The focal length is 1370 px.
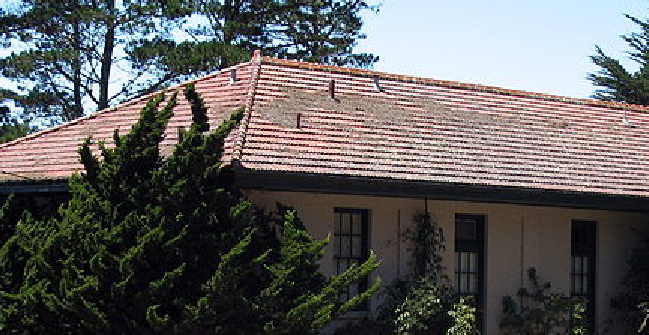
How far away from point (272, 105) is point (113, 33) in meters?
21.9

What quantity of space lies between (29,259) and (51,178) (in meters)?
2.14

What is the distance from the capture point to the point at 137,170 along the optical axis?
19.8 metres

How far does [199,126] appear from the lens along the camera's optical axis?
1972cm

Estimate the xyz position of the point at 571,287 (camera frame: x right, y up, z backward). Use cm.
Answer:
(453, -220, -2481)

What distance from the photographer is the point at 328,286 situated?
1953 centimetres

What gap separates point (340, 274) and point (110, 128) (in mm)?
6304

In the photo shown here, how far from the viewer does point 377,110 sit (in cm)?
2497

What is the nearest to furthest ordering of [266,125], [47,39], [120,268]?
1. [120,268]
2. [266,125]
3. [47,39]

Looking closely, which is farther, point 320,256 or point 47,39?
point 47,39

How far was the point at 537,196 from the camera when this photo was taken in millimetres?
23532

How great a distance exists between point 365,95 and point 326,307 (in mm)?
7155

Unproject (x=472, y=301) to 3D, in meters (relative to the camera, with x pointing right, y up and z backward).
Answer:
(2.47, -2.24, -22.71)

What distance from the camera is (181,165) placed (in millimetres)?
19271

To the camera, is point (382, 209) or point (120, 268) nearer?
point (120, 268)

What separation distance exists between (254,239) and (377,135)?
4437 mm

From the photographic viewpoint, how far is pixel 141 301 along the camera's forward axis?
60.9 ft

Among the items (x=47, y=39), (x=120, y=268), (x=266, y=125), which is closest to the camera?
(x=120, y=268)

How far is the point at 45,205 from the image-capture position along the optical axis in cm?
2327

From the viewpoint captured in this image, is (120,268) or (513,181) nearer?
(120,268)

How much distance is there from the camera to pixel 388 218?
73.6ft

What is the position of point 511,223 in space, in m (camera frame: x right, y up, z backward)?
(3.29, -0.98, -23.88)

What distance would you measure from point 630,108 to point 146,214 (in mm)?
15528
